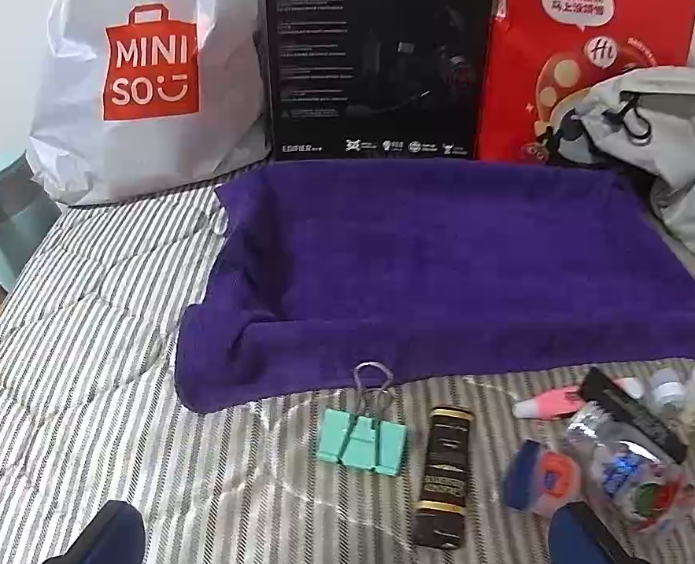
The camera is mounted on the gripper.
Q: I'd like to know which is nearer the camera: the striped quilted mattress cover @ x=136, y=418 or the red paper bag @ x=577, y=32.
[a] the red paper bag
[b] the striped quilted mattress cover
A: b
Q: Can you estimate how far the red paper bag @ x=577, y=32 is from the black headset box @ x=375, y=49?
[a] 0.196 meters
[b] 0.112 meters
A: a
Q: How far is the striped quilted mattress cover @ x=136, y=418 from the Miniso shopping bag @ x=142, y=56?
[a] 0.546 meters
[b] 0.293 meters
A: b
